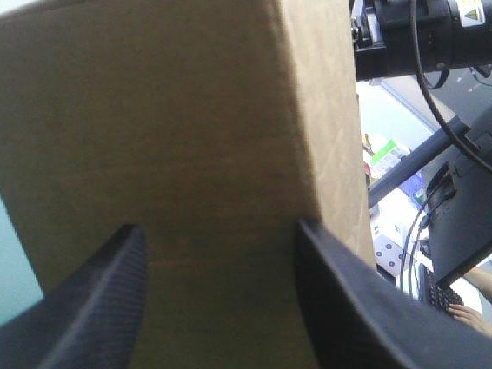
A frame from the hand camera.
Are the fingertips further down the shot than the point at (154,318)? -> no
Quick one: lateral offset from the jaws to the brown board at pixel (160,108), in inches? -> left: 0.6 inches
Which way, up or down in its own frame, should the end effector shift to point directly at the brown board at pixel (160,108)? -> up
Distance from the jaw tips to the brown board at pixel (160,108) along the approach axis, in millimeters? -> approx. 7 millimeters
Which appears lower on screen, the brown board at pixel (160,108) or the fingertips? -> the fingertips
